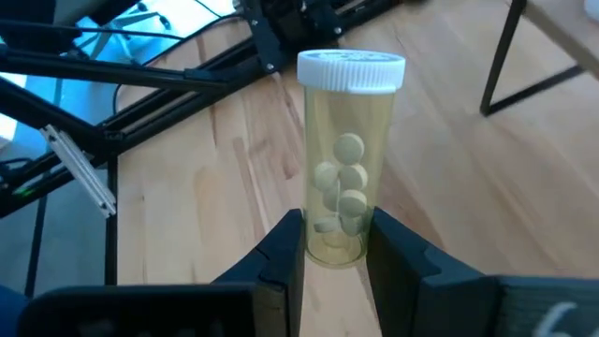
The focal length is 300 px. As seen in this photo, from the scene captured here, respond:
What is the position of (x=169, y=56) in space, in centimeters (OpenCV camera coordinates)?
(-25.8, -21.4, 57.2)

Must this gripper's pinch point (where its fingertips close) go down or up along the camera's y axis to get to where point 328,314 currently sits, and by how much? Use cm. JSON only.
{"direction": "down", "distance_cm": 12.7}

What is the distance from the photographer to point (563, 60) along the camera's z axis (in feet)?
1.058

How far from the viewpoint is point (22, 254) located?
1.747 metres

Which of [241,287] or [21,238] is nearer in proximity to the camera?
[241,287]

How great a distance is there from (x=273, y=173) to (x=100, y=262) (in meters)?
0.297

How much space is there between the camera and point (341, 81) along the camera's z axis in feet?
0.243

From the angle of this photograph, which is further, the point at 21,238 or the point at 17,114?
the point at 21,238

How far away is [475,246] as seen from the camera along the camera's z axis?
282mm

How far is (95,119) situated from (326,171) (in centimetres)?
59.4

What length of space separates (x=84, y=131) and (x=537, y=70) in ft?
1.982

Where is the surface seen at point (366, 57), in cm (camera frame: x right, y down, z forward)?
(1.6, -2.9, 7.9)

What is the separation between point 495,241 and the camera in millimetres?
278

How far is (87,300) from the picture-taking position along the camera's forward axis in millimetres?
35

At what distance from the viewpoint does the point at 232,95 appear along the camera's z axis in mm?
471

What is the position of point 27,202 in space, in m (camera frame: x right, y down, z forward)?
(-0.502, 0.061, 0.541)

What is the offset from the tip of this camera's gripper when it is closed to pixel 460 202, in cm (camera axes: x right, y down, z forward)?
(14.5, 1.5, 19.2)

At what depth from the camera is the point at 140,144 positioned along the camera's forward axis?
502mm

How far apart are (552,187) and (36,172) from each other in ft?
2.524

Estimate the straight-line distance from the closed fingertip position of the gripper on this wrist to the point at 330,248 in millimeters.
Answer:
16

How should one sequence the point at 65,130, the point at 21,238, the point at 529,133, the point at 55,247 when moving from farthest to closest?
the point at 21,238
the point at 55,247
the point at 65,130
the point at 529,133

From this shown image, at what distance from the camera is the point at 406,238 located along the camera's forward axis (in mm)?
80

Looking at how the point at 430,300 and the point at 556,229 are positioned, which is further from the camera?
the point at 556,229

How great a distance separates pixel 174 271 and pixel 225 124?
21.4 cm

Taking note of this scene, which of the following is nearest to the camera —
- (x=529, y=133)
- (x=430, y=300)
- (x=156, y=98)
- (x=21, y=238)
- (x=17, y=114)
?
(x=430, y=300)

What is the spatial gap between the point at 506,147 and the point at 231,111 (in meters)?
0.358

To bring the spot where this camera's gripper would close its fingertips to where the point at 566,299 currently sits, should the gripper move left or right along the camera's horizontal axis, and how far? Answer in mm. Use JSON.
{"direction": "right", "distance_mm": 20}
